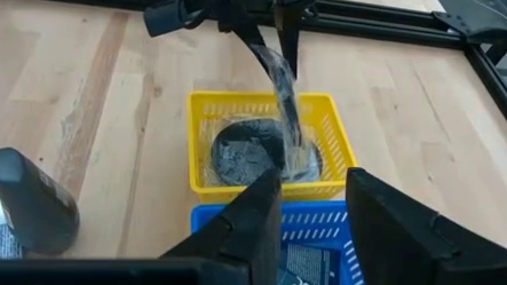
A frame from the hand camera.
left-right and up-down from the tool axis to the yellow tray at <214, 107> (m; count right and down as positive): -0.073, 0.063
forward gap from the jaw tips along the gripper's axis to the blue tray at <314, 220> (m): 0.173
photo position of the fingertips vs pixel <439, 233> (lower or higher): higher
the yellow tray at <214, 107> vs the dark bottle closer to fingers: dark bottle
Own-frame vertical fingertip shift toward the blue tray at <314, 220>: down
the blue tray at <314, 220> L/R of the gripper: right
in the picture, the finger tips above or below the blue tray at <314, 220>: above
